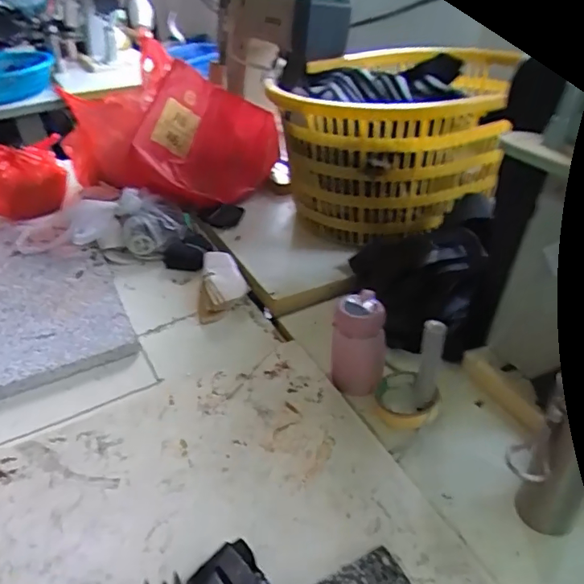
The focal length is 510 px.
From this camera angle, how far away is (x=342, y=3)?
95.4 centimetres

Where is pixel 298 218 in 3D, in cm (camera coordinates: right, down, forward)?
(1.4, -15.6, 107.3)

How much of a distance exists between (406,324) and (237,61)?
2.887ft

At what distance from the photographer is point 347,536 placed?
1.763 ft

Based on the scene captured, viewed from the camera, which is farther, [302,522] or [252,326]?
[252,326]

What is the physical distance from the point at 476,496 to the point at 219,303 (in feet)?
1.660

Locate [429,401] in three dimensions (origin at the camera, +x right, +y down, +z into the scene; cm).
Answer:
(18.2, 14.5, 67.0)

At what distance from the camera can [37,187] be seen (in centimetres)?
126.9

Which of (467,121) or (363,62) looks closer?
(467,121)

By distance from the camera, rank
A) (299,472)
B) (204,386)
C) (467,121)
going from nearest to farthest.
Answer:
(299,472)
(204,386)
(467,121)

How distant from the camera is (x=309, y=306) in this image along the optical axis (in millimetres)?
901

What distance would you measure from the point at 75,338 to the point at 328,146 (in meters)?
0.538

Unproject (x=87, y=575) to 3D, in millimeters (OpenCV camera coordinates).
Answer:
(-211, 292, 521)

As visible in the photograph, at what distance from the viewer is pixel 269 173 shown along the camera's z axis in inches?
48.23

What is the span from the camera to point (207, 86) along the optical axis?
122.4 centimetres

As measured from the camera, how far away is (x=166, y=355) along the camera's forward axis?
854mm

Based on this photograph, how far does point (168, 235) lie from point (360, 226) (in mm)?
415

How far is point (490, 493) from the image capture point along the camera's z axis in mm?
588

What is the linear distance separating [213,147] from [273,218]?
236mm

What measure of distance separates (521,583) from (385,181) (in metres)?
0.613

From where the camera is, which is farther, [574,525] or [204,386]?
[204,386]

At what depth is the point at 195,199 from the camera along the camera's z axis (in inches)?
45.97

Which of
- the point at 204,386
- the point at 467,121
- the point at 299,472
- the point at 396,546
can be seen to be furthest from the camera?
the point at 467,121
